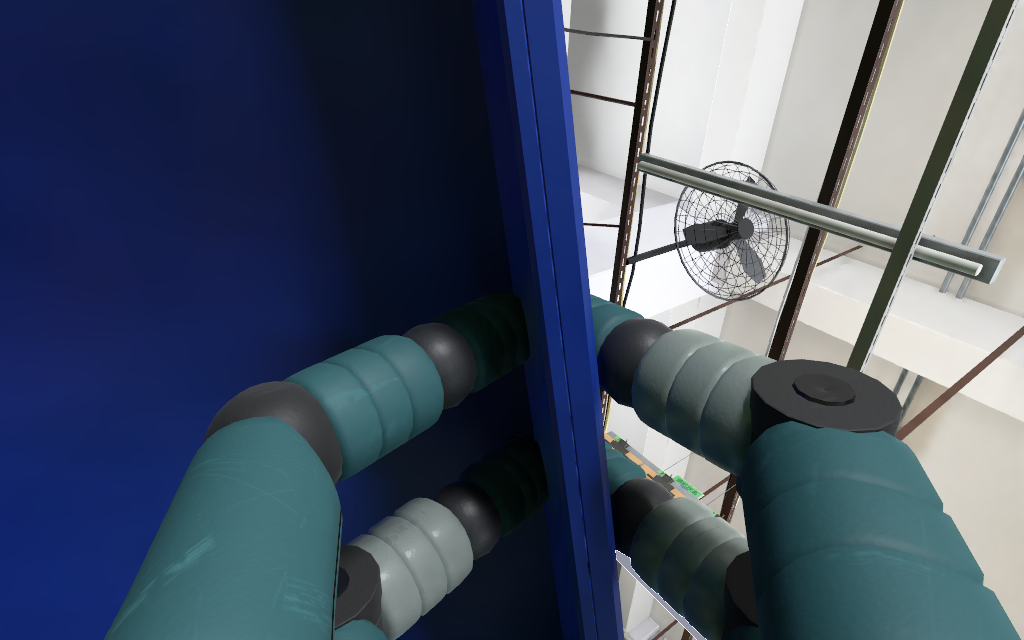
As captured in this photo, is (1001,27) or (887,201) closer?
(1001,27)

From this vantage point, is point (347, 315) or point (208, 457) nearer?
point (208, 457)

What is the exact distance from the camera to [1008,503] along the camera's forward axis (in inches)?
157.80

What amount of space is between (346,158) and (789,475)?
9.7 centimetres

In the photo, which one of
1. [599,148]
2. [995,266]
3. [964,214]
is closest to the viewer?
[995,266]

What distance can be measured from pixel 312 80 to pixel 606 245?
4.227 meters

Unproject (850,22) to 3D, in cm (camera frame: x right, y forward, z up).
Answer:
(239.2, 397.1, 210.2)

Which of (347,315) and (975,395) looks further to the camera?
(975,395)

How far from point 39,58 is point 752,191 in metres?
2.062

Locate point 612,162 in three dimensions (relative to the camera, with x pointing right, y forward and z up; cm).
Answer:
(110.6, 618.2, 173.3)

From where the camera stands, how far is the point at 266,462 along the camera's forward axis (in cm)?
6.4

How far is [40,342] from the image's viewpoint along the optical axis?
118mm

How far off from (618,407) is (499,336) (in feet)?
24.298

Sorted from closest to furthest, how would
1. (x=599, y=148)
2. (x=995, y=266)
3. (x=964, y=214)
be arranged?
(x=995, y=266) → (x=964, y=214) → (x=599, y=148)

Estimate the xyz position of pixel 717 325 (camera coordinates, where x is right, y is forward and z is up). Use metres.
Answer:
(2.020, 5.524, -0.054)

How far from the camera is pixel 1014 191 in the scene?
3467mm

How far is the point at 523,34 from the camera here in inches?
3.00

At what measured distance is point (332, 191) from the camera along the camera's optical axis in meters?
0.116

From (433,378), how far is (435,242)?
0.040 meters

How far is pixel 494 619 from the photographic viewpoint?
0.155 m

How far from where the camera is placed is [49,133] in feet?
0.351

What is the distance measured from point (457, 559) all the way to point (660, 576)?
0.122ft

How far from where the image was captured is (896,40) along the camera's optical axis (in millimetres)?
3783
